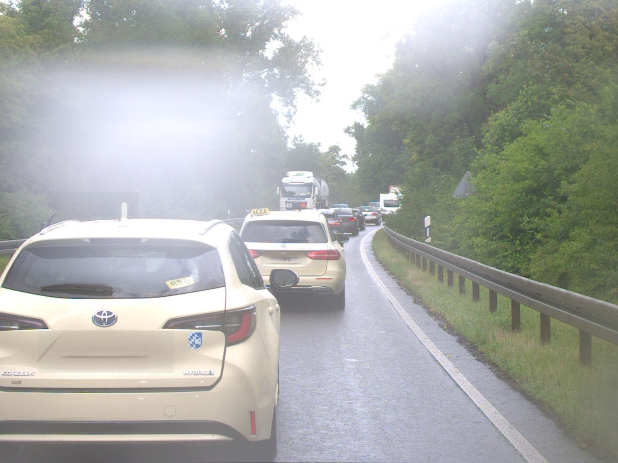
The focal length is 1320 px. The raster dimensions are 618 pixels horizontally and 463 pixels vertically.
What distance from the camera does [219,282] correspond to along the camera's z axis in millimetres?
6891

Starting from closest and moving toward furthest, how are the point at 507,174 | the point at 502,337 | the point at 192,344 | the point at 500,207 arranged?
the point at 192,344 < the point at 502,337 < the point at 500,207 < the point at 507,174

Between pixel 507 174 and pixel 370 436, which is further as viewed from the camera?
pixel 507 174

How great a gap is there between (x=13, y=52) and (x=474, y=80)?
66.4 feet

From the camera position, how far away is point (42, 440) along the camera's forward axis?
663 cm

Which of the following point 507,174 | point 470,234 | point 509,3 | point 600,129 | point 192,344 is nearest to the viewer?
point 192,344

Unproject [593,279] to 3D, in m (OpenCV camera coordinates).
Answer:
(4.97, 0.84, 23.19)

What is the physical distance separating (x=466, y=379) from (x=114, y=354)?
5716mm

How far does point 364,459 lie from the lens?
7.88m

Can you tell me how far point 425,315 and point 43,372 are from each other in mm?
12642

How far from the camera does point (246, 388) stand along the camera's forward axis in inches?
267

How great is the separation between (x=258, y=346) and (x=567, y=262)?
17.5 metres

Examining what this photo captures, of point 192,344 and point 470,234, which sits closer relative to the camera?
point 192,344

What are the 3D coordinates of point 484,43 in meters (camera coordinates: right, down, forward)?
(7.15, -7.60, 53.81)

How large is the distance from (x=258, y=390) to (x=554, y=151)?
2422cm

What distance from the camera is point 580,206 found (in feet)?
88.9

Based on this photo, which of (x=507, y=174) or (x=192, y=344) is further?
(x=507, y=174)

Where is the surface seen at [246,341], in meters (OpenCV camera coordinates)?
(-0.32, 0.57, 6.87)

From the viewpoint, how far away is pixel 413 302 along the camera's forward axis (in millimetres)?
21251

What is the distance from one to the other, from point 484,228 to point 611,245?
9243 millimetres

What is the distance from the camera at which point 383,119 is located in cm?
5908

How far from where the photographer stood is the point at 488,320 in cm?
1626

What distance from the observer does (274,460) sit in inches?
285
